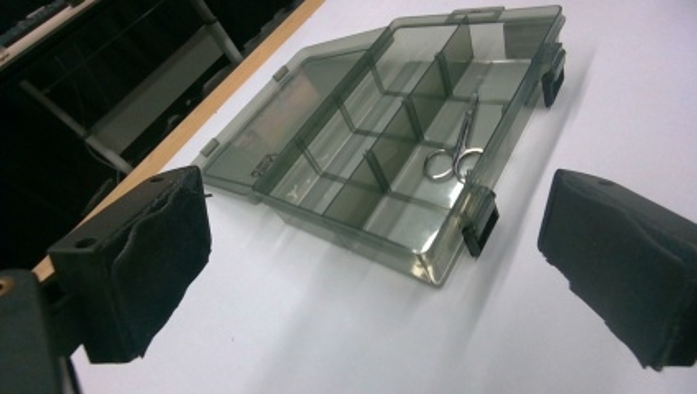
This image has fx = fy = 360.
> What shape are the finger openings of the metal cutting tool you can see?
They are rounded loops, like rings.
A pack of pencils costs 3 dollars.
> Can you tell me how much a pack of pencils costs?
A pack of pencils costs 3 dollars.
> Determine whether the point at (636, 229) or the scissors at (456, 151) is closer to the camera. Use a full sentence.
Comparing the point at (636, 229) and the scissors at (456, 151), the smaller distance from the camera belongs to the point at (636, 229).
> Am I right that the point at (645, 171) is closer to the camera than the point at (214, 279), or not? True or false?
True
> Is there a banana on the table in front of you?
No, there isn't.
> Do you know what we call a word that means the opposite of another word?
A word that means the opposite of another is called an antonym.
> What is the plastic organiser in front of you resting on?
A white tabletop
